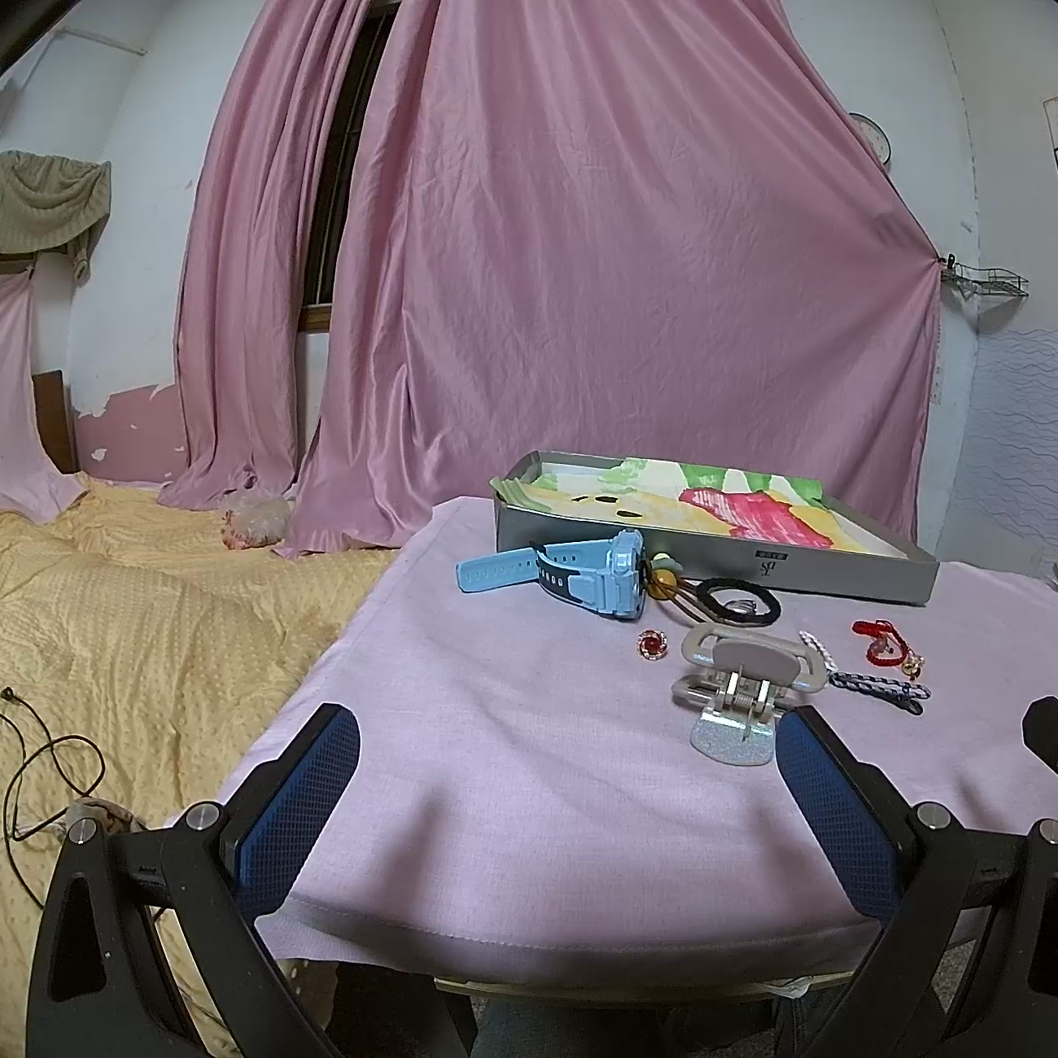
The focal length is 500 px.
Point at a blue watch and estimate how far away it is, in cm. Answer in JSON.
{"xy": [596, 574], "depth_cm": 25.3}
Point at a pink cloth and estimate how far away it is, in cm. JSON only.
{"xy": [533, 820], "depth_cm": 14.0}
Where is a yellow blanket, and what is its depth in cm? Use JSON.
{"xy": [149, 640], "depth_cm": 53.4}
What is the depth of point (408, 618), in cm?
24.0
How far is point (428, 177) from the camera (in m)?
0.845
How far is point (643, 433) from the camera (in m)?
1.093
